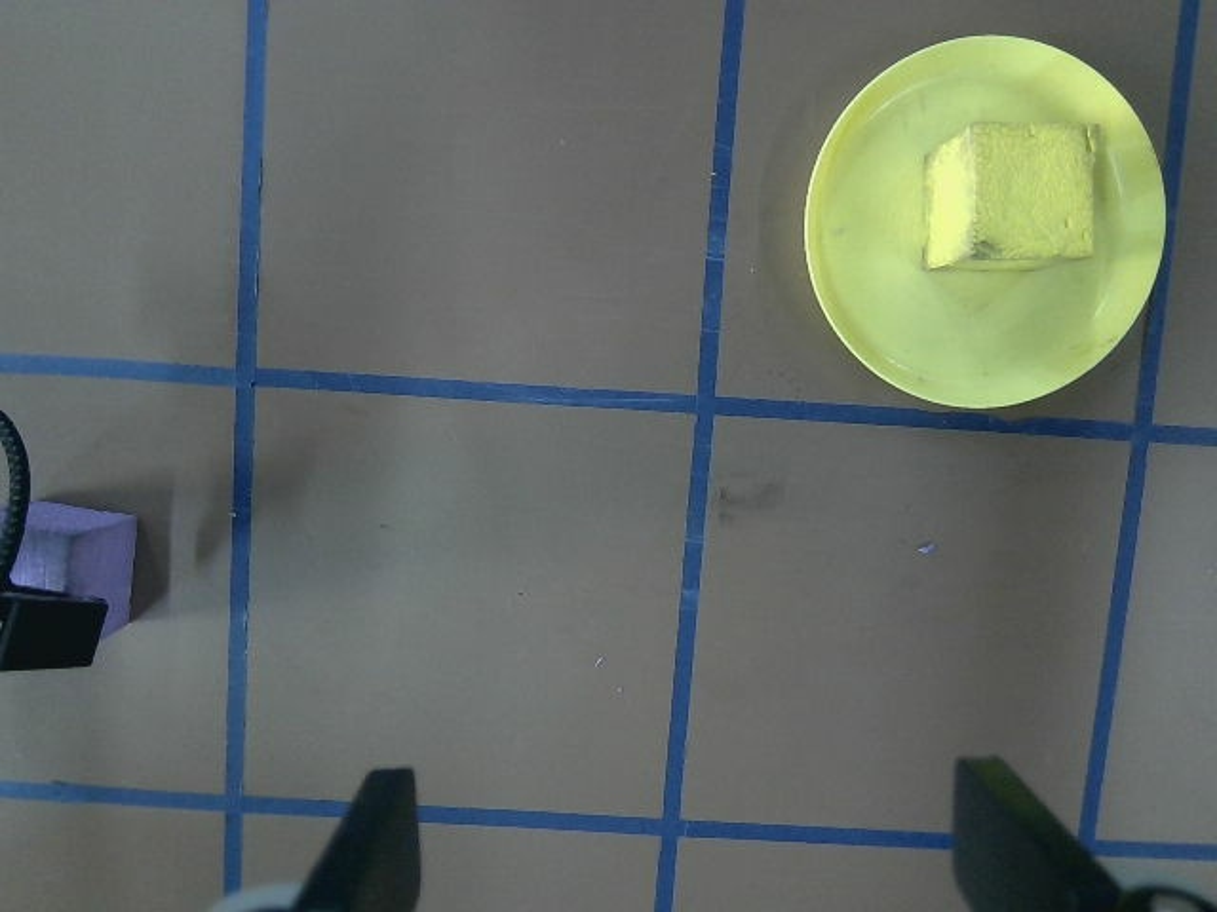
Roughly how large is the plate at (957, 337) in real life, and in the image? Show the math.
Real span ≈ 18.6 cm
Edges: (985, 37), (985, 407)
Apparent span = 407 − 37 = 370 px
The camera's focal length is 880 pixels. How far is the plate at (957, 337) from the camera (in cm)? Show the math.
Distance = focal length × real span / apparent span = 880 × 18.6 / 370 = 44.2 cm
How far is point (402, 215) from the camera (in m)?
0.458
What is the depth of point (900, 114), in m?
0.453
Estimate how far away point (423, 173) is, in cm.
45.5
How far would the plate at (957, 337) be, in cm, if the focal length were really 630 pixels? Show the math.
Distance = focal length × real span / apparent span = 630 × 18.6 / 370 = 31.7 cm
